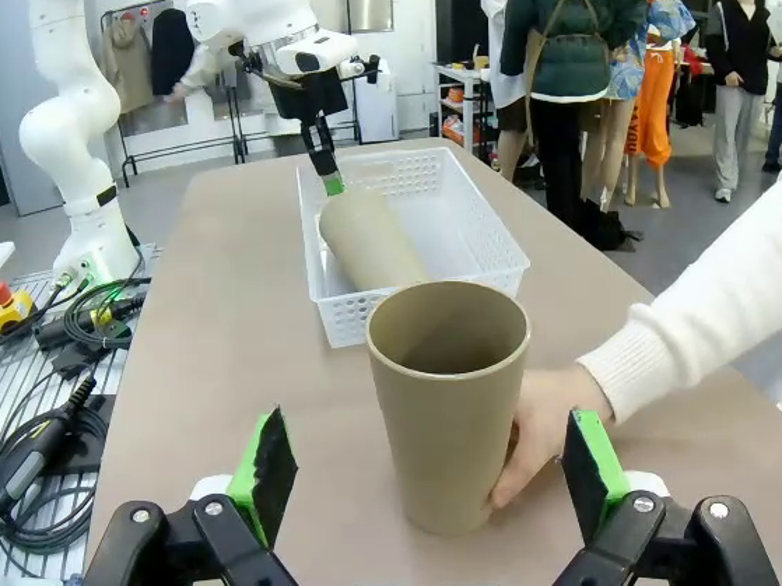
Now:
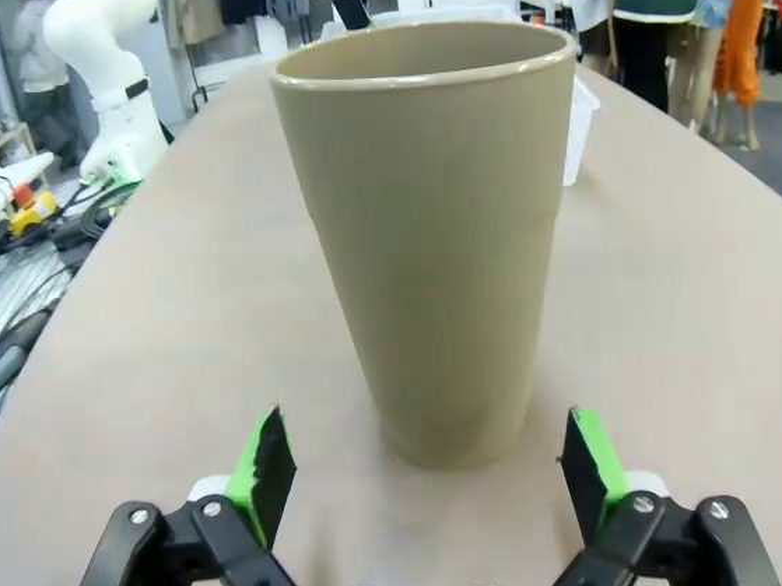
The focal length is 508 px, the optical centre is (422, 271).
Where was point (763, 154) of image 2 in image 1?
[673, 211]
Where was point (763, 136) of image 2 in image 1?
[673, 194]
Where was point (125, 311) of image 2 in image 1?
[178, 437]
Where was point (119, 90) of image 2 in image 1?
[91, 197]
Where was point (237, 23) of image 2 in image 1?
[166, 93]
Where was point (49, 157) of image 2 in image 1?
[9, 248]
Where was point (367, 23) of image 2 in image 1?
[334, 167]
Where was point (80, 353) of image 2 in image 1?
[151, 475]
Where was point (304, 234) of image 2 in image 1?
[312, 368]
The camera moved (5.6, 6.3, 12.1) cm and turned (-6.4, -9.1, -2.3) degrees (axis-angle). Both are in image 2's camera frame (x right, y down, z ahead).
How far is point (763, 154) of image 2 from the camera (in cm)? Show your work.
Match in image 1: (673, 211)
Lens distortion: too large to triangulate
Estimated depth ≈ 231.4 cm
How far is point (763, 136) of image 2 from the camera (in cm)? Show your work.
Match in image 1: (673, 194)
Lens distortion: too large to triangulate
Estimated depth ≈ 251.8 cm
